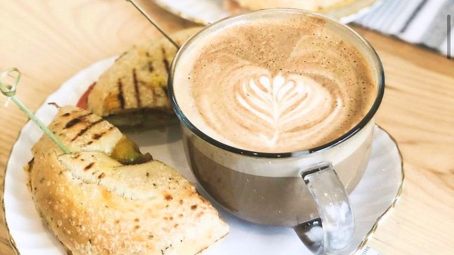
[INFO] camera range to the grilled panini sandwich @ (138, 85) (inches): 16.8
